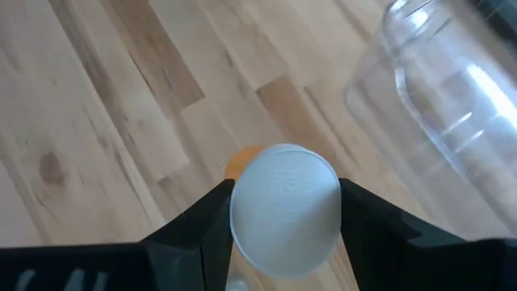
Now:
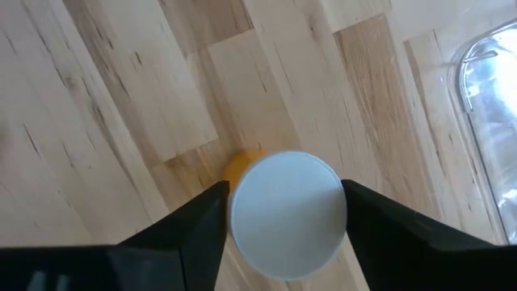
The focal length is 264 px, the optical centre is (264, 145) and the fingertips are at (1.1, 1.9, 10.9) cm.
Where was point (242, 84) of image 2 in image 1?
[202, 129]
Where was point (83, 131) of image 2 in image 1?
[110, 170]
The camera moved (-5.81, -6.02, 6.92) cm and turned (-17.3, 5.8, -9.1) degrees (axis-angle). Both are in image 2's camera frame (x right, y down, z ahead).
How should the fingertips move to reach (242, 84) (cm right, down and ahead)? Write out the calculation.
In image 1: (202, 129)
Lens distortion: small
With the camera's turn undone = (202, 129) rotated by (17.3, -5.8, 9.1) degrees = (178, 30)
Disparity in x = 178 − 242 = -64 px
Pixels from centre = 178 − 264 = -86 px
Depth = (focal length × move right − pixels from centre × move ahead) ÷ disparity = (264 × (-5.81) − (-86) × 6.92) ÷ (-64) = (-1533.84 − (-595.12)) ÷ (-64) = -938.72 ÷ (-64) = 14.7 cm
Right of the camera = (x − centre x) × depth ÷ focal length = (242 − 264) × 14.7 ÷ 264 = -1.2 cm
Down from the camera = (y − centre y) × depth ÷ focal length = (84 − 145) × 14.7 ÷ 264 = -3.4 cm
From the fingertips = (right, down, depth) − fingertips = (-1.2, -3.4, 14.7) − (1.1, 1.9, 10.9) = (-2.3, -5.3, 3.8) cm
Between the fingers? no
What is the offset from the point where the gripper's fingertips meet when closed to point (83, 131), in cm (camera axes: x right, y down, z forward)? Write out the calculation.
In image 1: (110, 170)
Lens distortion: small
With the camera's turn undone = (110, 170) rotated by (17.3, -5.8, 9.1) degrees = (70, 59)
Disparity in y = 59 − 131 = -72 px
Pixels from centre = 59 − 145 = -86 px
Depth = (focal length × move down − pixels from centre × move ahead) ÷ disparity = (264 × (-6.02) − (-86) × 6.92) ÷ (-72) = (-1589.28 − (-595.12)) ÷ (-72) = -994.16 ÷ (-72) = 13.8 cm
Right of the camera ≈ -9.6 cm
Down from the camera ≈ -0.8 cm
From the fingertips = (right, down, depth) − fingertips = (-9.6, -0.8, 13.8) − (1.1, 1.9, 10.9) = (-10.7, -2.7, 2.9) cm
Between the fingers? no
